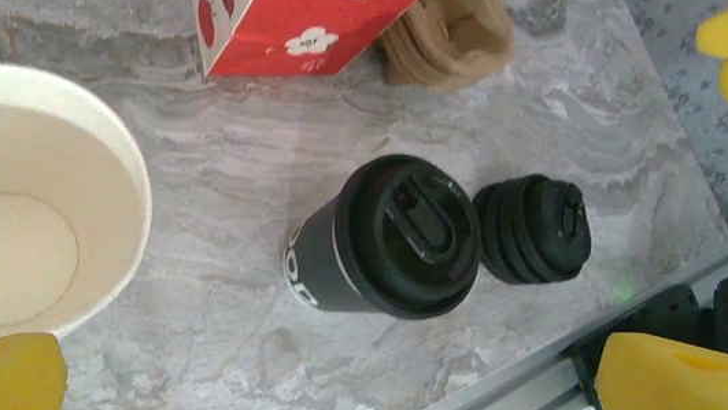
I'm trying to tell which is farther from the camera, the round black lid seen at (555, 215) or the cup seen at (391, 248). The round black lid
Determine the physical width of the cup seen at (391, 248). 10 cm
